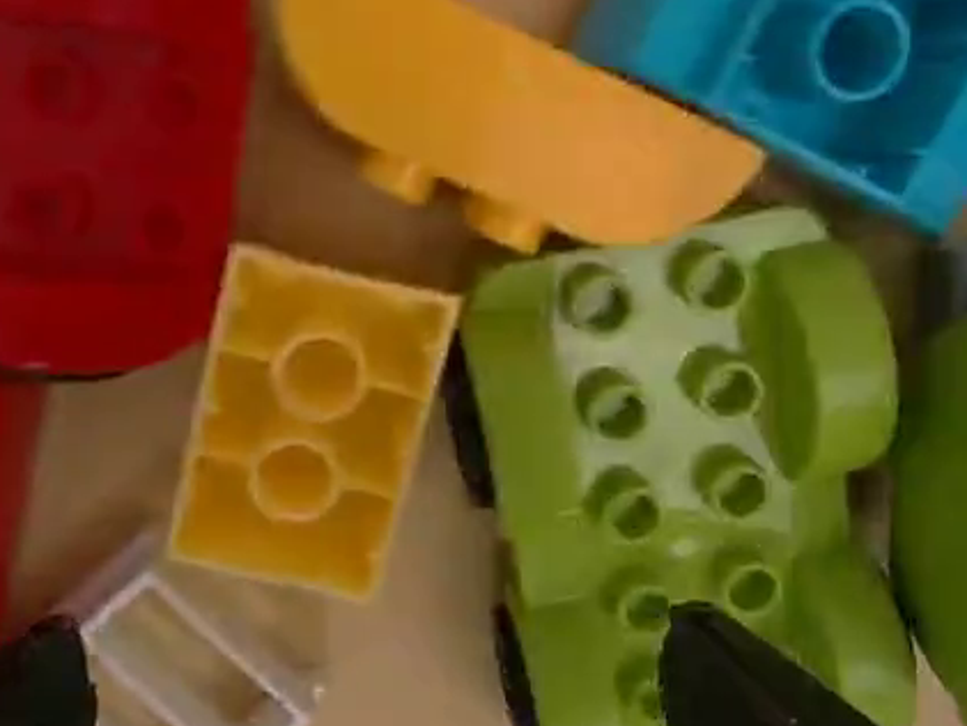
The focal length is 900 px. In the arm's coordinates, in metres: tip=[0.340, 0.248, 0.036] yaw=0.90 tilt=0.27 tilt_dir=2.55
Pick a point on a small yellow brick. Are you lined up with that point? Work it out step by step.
Small yellow brick: pixel (315, 421)
Where the gripper would land: (384, 523)
Offset right in the picture ≈ -0.010 m
Offset up in the picture ≈ 0.015 m
Picture right, in the arm's axes = (cos(yaw), sin(yaw)) = (cos(0.90), sin(0.90)) = (0.622, 0.783)
Picture up, in the arm's axes = (-sin(yaw), cos(yaw)) = (-0.783, 0.622)
Move = offset right × picture right + offset up × picture up = -0.010 × (0.622, 0.783) + 0.015 × (-0.783, 0.622) = (-0.018, 0.001) m
New position = tip + move = (0.340, 0.248) + (-0.018, 0.001) = (0.322, 0.249) m
Length of the move = √((-0.018)² + 0.001²) = 0.018 m
Lined up (within 0.02 m)? 0.018 < 0.02, so yes
